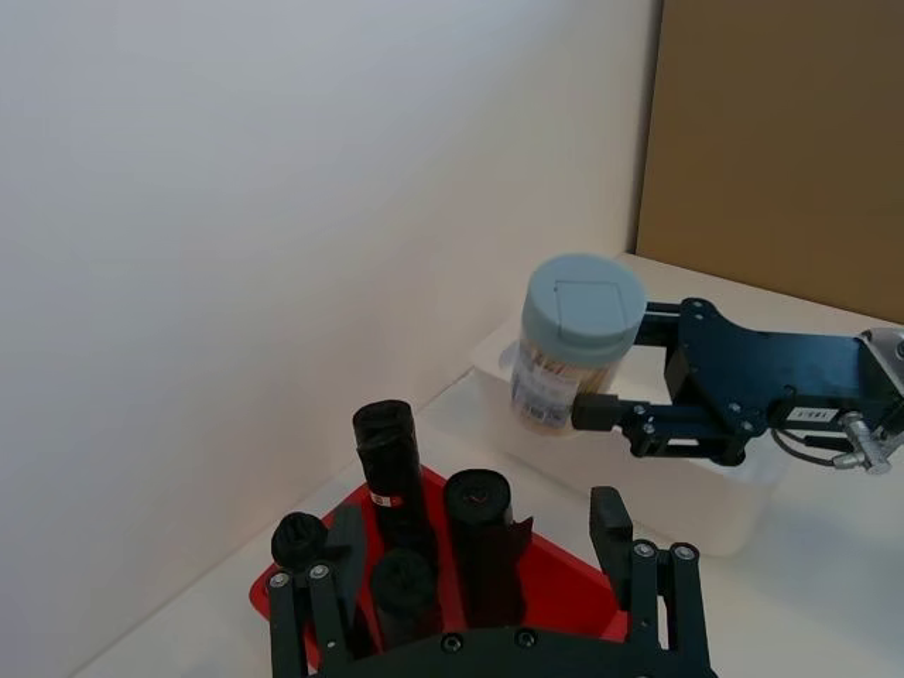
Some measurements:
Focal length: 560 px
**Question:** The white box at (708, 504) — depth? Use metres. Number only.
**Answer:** 0.450

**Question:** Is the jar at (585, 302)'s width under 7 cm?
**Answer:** yep

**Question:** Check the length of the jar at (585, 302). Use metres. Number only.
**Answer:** 0.090

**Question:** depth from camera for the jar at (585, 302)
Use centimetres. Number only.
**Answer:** 23.1

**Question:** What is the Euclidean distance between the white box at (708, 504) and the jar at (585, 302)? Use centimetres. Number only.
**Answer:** 30.8

